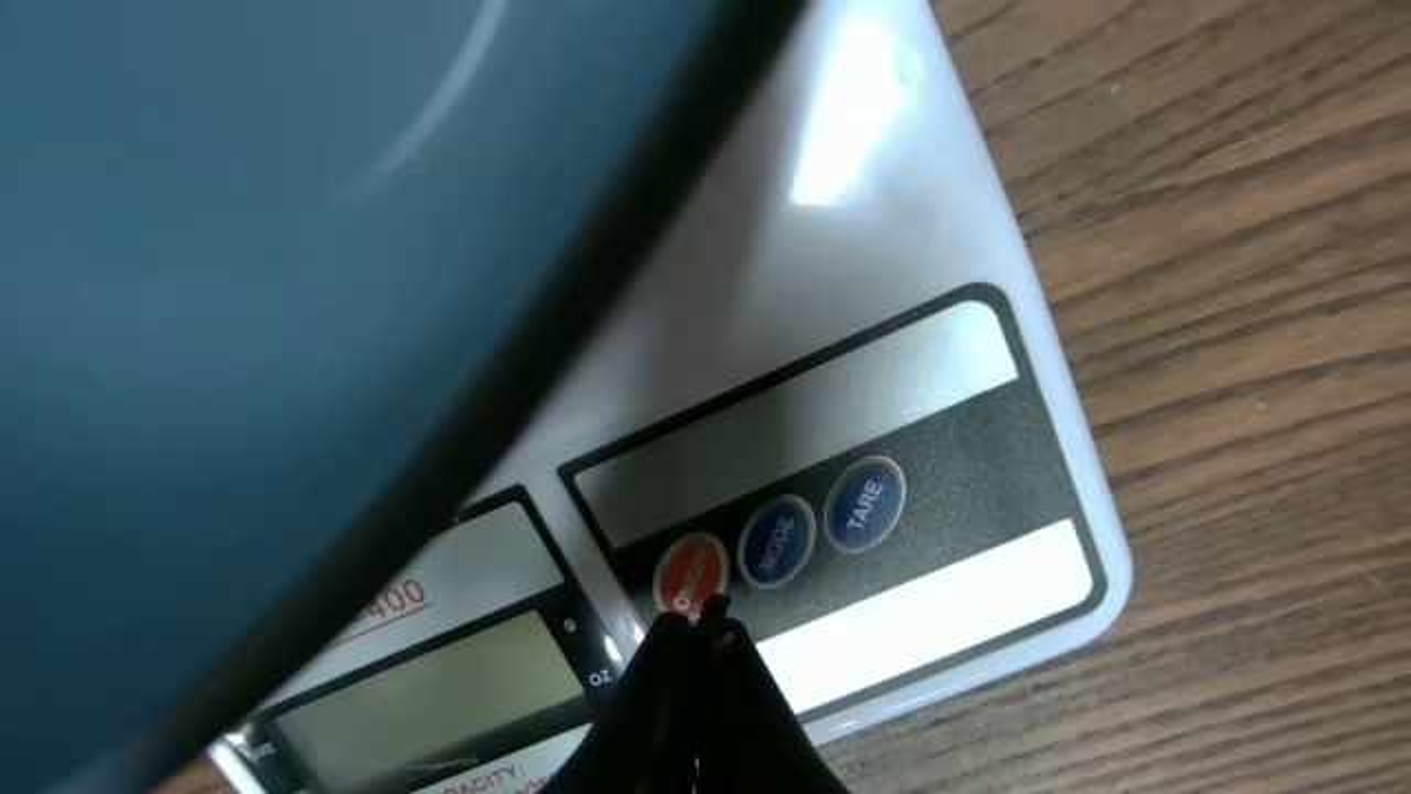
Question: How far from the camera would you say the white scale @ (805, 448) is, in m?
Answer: Estimated at 0.104 metres.

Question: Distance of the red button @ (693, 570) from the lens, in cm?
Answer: Around 11.0 centimetres.

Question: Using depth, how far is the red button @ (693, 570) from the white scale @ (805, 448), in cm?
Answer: 2.6 centimetres

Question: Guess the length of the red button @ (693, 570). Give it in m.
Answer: 0.014 metres, roughly.

